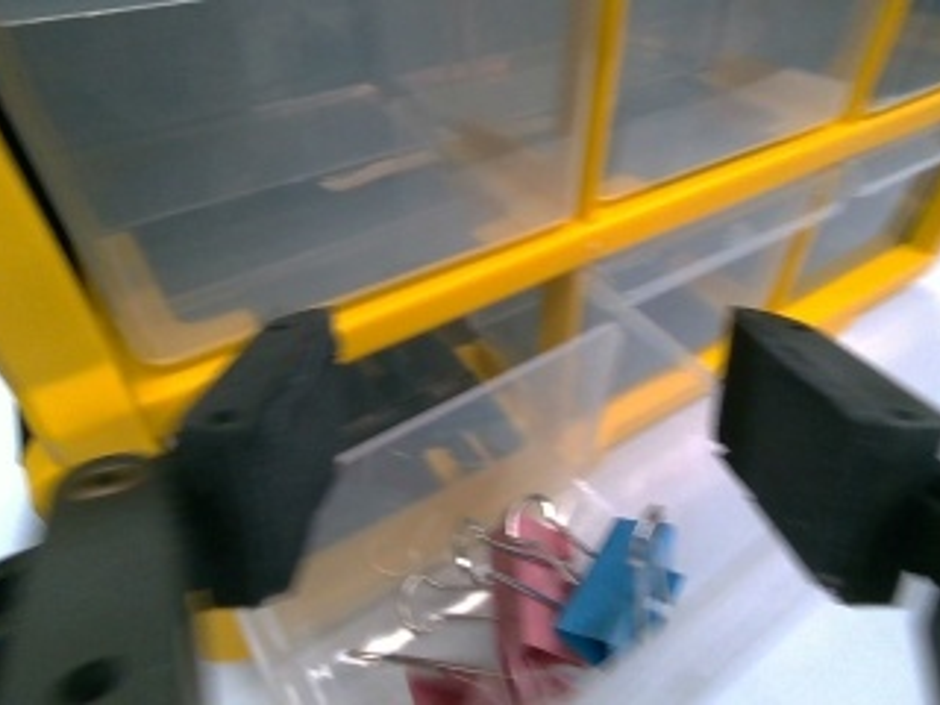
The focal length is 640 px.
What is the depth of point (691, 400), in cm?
28.6
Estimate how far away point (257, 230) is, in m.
0.128
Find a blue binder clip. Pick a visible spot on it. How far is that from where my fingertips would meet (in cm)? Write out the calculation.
Where the fingertips would meet: pixel (544, 364), depth ≈ 11.2 cm
Blue binder clip: pixel (618, 603), depth ≈ 17.5 cm
Forward = object depth - fingertip depth = 17.5 - 11.2 = 6.3 cm
Right of the fingertips ≈ 2.6 cm
Down from the fingertips ≈ 6.7 cm
Total distance = sqrt(forward^2 + right^2 + down^2) = sqrt(6.3^2 + 2.6^2 + 6.7^2) = 9.6 cm
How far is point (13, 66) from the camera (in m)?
0.091
